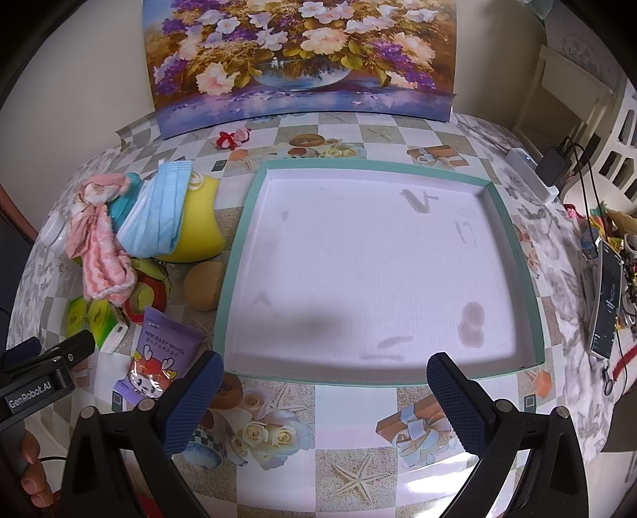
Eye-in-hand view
1. What's the camera's distance to the point at (154, 431)?
[A] 2.0 inches
[B] 1.3 inches
[C] 3.0 inches
A
2. What's the camera's distance to the point at (505, 132)?
[A] 14.7 inches
[B] 24.7 inches
A
3. What's the camera's distance to the teal-rimmed white tray at (517, 247)?
[A] 17.2 inches
[B] 8.1 inches
[C] 3.8 inches
B
4. What's the camera's distance to the point at (276, 481)?
[A] 10.1 inches
[B] 5.8 inches
B
5. What's the camera's distance to the point at (336, 297)?
[A] 8.4 inches
[B] 16.1 inches
A
6. What's the camera's distance to the point at (219, 374)?
[A] 6.9 inches
[B] 3.8 inches
B
7. Could you estimate how far the point at (241, 248) is from the camera?
[A] 13.6 inches
[B] 8.5 inches
B
8. What's the camera's distance to the point at (368, 238)?
[A] 13.3 inches
[B] 9.5 inches
B
